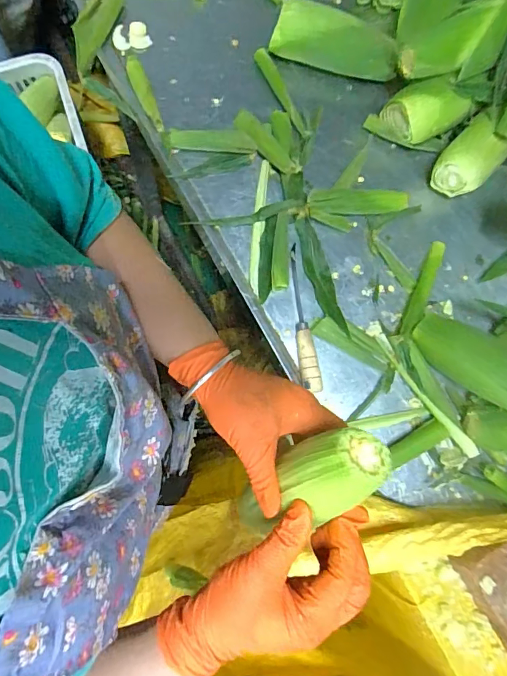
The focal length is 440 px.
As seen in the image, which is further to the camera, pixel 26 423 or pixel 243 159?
pixel 243 159

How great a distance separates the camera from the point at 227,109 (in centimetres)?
65.6

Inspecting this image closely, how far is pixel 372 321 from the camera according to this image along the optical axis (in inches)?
25.30

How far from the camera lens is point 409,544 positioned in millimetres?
545

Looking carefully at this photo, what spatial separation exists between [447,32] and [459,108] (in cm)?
9.6

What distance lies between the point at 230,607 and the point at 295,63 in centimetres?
71.2

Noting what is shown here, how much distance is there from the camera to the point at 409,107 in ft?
2.035

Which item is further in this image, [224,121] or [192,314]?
[224,121]

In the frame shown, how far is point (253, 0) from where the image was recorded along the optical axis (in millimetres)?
715

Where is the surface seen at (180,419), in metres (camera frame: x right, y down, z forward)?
(-0.084, 0.091, 0.493)

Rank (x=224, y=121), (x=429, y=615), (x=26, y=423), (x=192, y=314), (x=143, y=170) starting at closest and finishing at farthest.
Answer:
(x=26, y=423) → (x=192, y=314) → (x=429, y=615) → (x=224, y=121) → (x=143, y=170)

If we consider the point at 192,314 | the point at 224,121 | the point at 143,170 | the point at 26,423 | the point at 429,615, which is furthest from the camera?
the point at 143,170

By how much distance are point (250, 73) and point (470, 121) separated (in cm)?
32.8

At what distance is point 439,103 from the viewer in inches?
24.87

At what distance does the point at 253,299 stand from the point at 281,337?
65mm

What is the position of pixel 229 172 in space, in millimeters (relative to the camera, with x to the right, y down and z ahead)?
(-39, -244, 650)

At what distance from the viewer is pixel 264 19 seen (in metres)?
0.691

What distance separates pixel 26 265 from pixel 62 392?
0.071 meters

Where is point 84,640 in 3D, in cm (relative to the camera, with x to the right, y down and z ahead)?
(-9.6, 16.9, 24.0)

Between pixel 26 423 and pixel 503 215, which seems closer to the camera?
pixel 26 423

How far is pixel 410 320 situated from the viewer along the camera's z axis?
63.3cm

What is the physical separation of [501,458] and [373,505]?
0.634 feet

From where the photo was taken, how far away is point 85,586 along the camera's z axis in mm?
238
